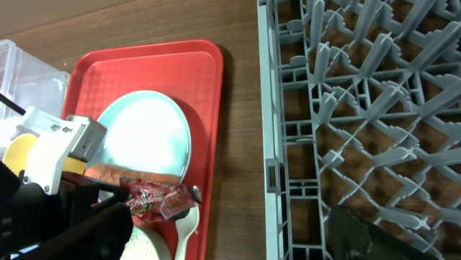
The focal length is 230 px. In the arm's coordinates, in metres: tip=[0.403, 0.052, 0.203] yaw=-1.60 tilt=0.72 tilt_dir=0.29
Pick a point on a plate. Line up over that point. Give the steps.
Plate: pixel (146, 144)
Where the gripper would land: (263, 202)
Error right in the picture ~ -0.191 m
Error up in the picture ~ 0.077 m
Picture right, in the arm's axes = (cos(yaw), sin(yaw)) = (cos(-1.60), sin(-1.60)) = (-0.029, -1.000)
Picture up, in the arm's axes = (-sin(yaw), cos(yaw)) = (1.000, -0.029)
Move = error right * picture right + error up * picture up = -0.191 * (-0.029, -1.000) + 0.077 * (1.000, -0.029) = (0.083, 0.189) m
Goal = tip + move = (0.403, 0.052) + (0.083, 0.189) = (0.486, 0.241) m
Distance to move = sqrt(0.083**2 + 0.189**2) = 0.206 m
Lined up before the move (within 0.02 m)? 0.206 >= 0.02, so no
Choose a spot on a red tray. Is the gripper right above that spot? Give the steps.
Red tray: pixel (175, 68)
Where the gripper would land: (263, 202)
Error right in the picture ~ -0.150 m
Error up in the picture ~ 0.200 m
Picture right, in the arm's axes = (cos(yaw), sin(yaw)) = (cos(-1.60), sin(-1.60)) = (-0.029, -1.000)
Picture up, in the arm's axes = (-sin(yaw), cos(yaw)) = (1.000, -0.029)
Move = error right * picture right + error up * picture up = -0.150 * (-0.029, -1.000) + 0.200 * (1.000, -0.029) = (0.204, 0.144) m
Goal = tip + move = (0.403, 0.052) + (0.204, 0.144) = (0.607, 0.196) m
Distance to move = sqrt(0.204**2 + 0.144**2) = 0.250 m
Lined up (within 0.02 m)? 0.250 >= 0.02, so no
